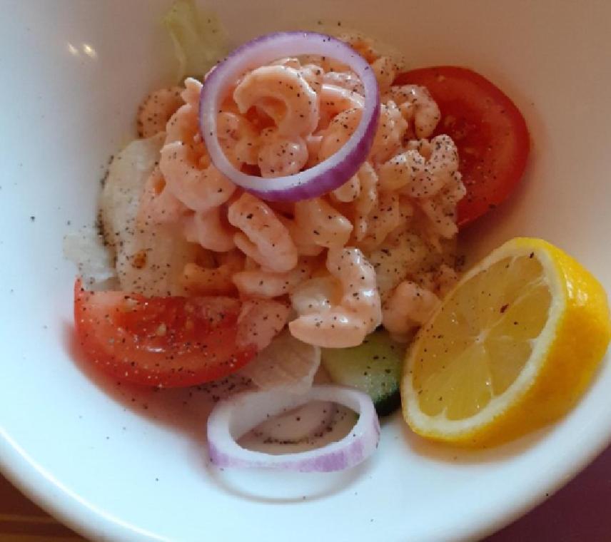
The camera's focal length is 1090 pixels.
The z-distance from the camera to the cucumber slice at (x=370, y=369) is 30 cm.
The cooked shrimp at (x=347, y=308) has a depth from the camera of 29 cm.
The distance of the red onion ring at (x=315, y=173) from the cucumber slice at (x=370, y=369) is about 6 cm.
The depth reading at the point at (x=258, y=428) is 31 cm.
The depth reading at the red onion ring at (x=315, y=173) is 29 cm.
